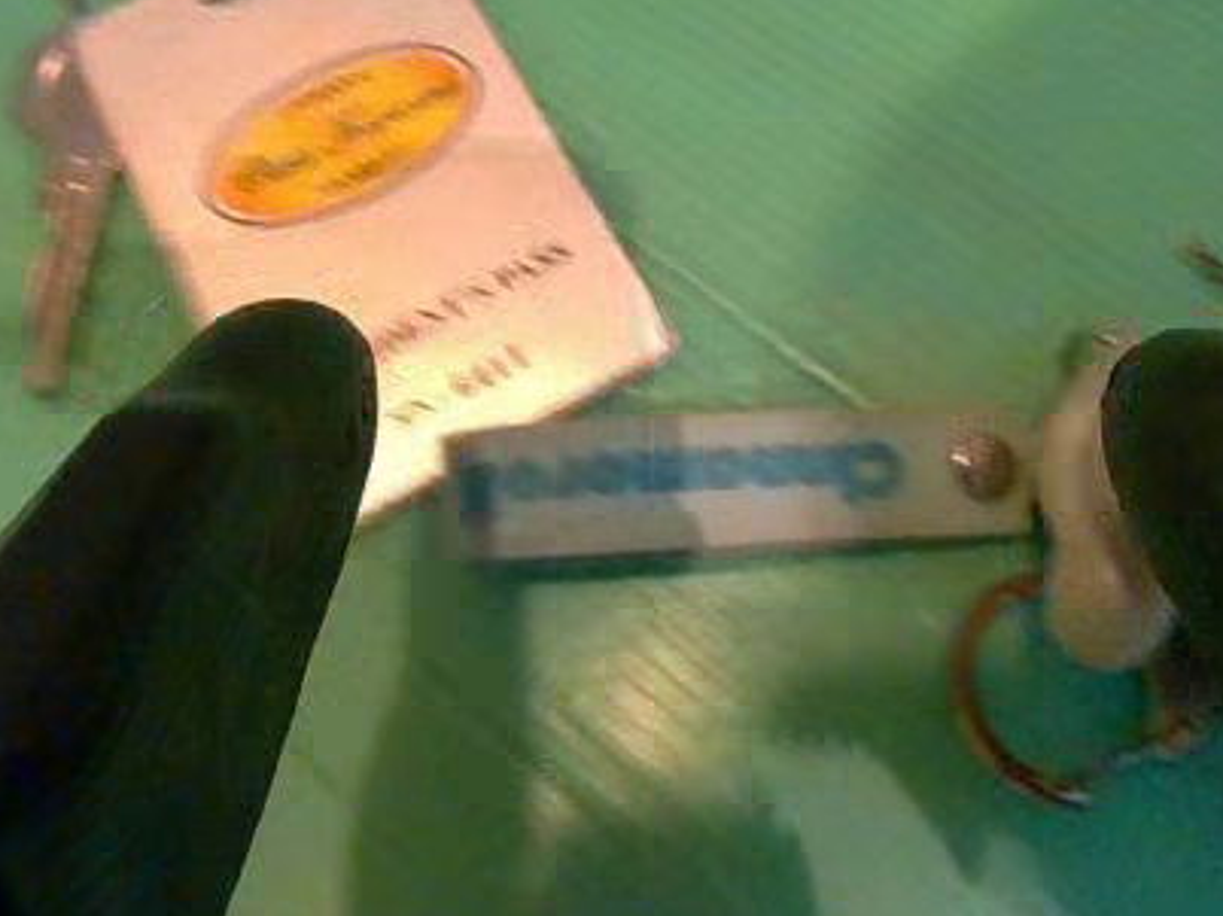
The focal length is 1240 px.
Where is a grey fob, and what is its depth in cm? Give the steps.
Position in the image: (698, 467)
Edge pixels: (731, 412), (738, 558)
Size in the image = √((738 − 731)² + (558 − 412)²) = 146 px
Actual size ≈ 1.7 cm
Distance from the camera = focal length × actual size ÷ size in the image = 1240 × 1.7 ÷ 146 = 14.4 cm
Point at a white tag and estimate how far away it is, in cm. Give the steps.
Position in the image: (369, 162)
Edge pixels: (186, 292), (537, 103)
Size in the image = √((537 − 186)² + (292 − 103)²) = 399 px
Actual size ≈ 5.2 cm
Distance from the camera = focal length × actual size ÷ size in the image = 1240 × 5.2 ÷ 399 = 16.2 cm
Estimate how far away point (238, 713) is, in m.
0.07
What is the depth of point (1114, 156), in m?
0.16
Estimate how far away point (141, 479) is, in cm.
7.0
